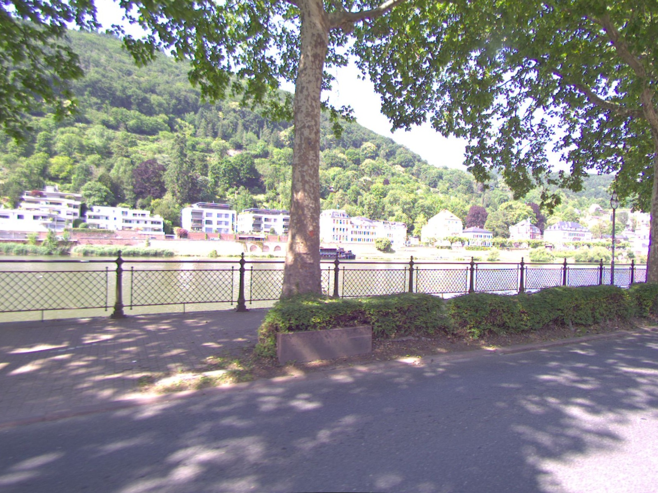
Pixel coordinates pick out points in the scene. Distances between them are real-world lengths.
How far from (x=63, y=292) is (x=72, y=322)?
856 millimetres

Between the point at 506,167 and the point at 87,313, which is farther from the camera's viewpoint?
the point at 506,167

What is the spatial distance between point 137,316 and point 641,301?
1237 cm

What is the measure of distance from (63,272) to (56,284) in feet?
0.83

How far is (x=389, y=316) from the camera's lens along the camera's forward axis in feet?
21.3

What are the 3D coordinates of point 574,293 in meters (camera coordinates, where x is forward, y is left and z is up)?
(8.78, -5.41, -0.99)

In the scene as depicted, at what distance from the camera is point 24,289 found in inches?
293

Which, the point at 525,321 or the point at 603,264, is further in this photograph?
the point at 603,264

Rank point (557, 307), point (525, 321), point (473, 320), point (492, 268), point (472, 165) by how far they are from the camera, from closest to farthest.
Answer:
point (473, 320) < point (525, 321) < point (557, 307) < point (492, 268) < point (472, 165)

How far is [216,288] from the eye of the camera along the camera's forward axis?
9165 mm

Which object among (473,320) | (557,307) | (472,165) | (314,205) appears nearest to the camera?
(314,205)

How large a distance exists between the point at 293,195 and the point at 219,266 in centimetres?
357

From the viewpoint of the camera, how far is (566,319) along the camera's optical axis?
8.76 meters

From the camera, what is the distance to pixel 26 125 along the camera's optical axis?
8.20 metres

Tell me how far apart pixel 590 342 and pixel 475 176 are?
9.96 meters

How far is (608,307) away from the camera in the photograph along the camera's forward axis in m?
9.43

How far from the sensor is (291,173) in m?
6.54

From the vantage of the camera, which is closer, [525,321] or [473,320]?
[473,320]

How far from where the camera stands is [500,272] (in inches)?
538

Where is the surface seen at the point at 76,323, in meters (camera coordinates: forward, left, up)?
(7.29, 4.47, -1.31)

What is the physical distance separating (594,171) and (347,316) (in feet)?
58.6

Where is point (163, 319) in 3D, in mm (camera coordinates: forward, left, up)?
(7885, 3198, -1357)

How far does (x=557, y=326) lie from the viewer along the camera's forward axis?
28.0ft
